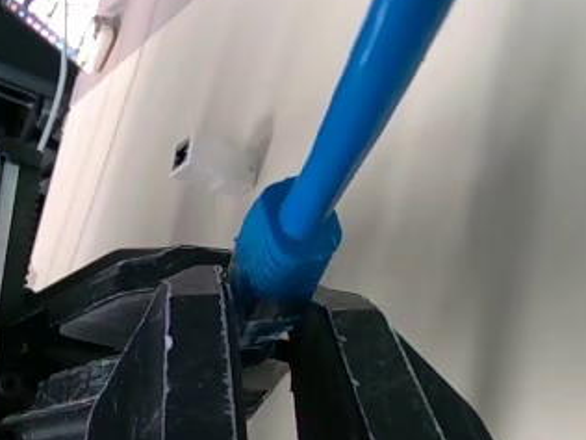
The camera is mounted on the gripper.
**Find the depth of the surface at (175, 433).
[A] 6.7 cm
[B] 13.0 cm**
A

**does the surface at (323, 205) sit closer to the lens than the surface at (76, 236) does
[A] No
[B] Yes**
B

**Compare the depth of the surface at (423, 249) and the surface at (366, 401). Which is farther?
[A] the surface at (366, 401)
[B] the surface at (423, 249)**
B

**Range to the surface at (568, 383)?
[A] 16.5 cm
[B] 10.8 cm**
A

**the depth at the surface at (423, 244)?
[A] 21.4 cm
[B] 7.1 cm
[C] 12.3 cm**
A

